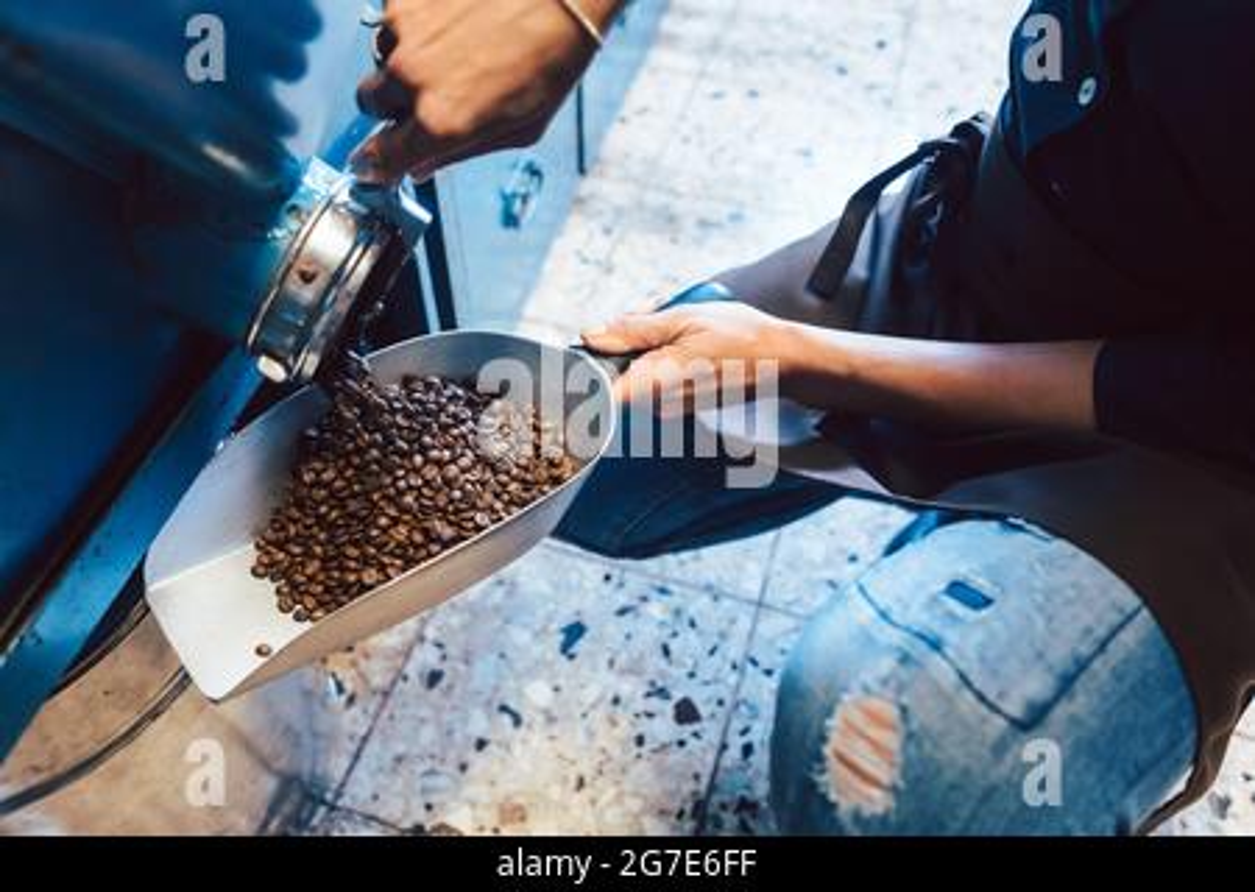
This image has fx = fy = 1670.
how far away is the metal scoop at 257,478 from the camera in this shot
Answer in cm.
84.3 cm
